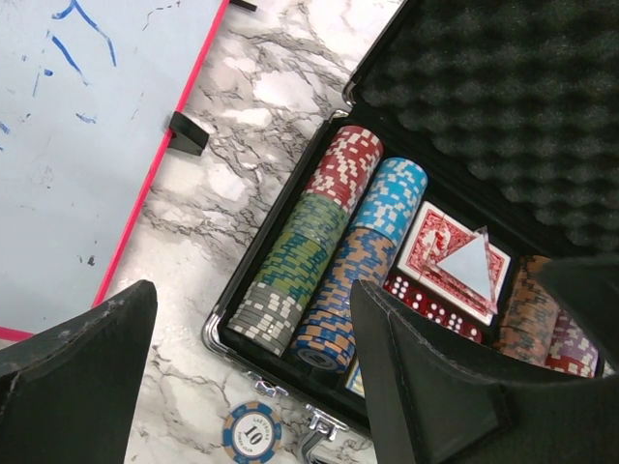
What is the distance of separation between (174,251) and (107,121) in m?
0.10

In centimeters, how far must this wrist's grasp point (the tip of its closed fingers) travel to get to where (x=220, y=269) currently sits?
15.9

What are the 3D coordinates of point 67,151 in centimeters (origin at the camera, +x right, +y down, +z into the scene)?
(-13.1, -4.4, 21.7)

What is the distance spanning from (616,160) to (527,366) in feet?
0.97

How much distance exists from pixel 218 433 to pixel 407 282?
17.2cm

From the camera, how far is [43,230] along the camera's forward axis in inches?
8.25

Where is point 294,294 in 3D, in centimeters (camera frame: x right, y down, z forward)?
(-1.0, 4.0, 26.6)

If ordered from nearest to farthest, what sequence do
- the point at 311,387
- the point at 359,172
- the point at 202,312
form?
the point at 311,387, the point at 202,312, the point at 359,172

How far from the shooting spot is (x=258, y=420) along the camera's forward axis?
28.0cm

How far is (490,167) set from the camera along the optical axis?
0.34m

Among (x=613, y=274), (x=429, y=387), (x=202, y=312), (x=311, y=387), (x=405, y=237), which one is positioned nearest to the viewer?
(x=429, y=387)

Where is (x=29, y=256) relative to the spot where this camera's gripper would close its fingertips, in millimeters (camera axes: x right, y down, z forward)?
(-126, -8, 57)

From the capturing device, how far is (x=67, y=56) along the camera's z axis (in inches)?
8.27

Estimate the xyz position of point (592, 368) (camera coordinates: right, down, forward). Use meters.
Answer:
(0.215, 0.105, 0.334)

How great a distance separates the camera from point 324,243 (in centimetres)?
28.3

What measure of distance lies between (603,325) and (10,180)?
0.28 m

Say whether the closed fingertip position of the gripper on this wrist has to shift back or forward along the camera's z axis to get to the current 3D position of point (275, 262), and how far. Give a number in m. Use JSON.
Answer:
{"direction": "forward", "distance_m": 0.125}

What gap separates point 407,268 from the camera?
1.070 ft

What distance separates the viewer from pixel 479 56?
0.28 m

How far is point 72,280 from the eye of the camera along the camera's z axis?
0.754 feet

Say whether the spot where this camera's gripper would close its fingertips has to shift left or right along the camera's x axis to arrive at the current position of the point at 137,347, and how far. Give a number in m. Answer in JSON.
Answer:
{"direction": "left", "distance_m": 0.032}

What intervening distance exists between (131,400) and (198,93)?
0.895ft

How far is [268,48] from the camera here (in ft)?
1.21

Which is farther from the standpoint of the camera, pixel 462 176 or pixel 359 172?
pixel 462 176

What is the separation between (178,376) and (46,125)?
17.2 centimetres

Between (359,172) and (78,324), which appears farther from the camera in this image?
(359,172)

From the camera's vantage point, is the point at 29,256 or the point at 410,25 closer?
the point at 29,256
